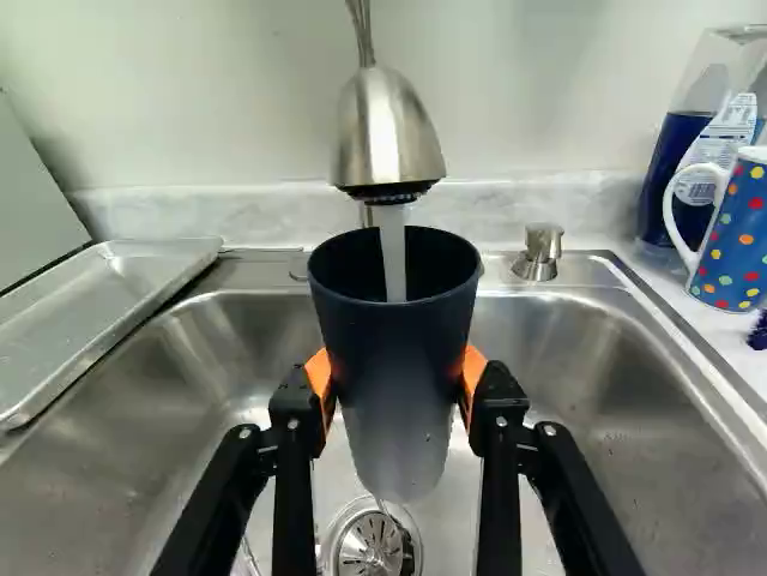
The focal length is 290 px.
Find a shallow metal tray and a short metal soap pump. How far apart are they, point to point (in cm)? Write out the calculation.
Shallow metal tray: at (102, 312), depth ≈ 35.9 cm
Short metal soap pump: at (539, 252), depth ≈ 33.8 cm
Offset across the image ≈ 54.8 cm
Depth offset = 35.9 - 33.8 = 2.1 cm
Distance = sqrt(offset across the image^2 + depth offset^2) = sqrt(54.8^2 + 2.1^2) = 54.8 cm
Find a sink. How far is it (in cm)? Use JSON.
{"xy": [587, 361], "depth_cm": 33.2}
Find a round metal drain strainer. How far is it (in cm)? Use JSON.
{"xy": [369, 546], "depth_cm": 32.5}
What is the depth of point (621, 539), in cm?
8.2
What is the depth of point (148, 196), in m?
0.446
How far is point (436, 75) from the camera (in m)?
0.347
